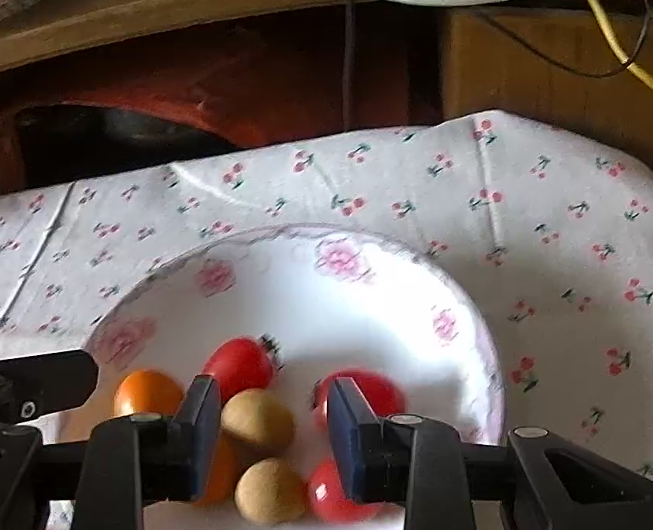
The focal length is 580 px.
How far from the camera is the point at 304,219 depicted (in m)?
0.339

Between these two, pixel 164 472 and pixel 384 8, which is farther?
pixel 384 8

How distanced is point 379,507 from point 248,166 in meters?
0.234

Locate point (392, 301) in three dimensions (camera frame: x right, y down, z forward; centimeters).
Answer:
(3.0, 1.6, 26.2)

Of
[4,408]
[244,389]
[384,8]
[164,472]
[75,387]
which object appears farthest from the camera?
[384,8]

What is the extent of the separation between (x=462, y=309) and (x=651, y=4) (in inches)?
9.08

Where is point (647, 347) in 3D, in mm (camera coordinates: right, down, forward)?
(151, 38, 238)

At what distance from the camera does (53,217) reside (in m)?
0.374

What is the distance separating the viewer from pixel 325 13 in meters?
0.466

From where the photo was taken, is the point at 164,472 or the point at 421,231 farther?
the point at 421,231

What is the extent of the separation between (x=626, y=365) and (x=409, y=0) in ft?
0.679

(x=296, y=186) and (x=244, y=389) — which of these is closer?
(x=244, y=389)

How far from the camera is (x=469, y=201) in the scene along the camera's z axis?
31.6cm

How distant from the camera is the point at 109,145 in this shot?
45.9cm

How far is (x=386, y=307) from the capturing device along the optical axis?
26.4 cm

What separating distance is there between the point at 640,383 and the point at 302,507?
156 mm

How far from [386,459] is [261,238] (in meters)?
0.195

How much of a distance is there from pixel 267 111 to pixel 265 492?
0.932 ft

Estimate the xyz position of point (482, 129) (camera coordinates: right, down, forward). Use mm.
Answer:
(92, -78, 323)

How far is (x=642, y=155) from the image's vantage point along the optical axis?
1.072 feet

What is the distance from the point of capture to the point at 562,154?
1.011ft

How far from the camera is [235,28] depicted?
0.431 metres

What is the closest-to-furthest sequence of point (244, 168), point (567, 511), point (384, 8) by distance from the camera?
1. point (567, 511)
2. point (244, 168)
3. point (384, 8)
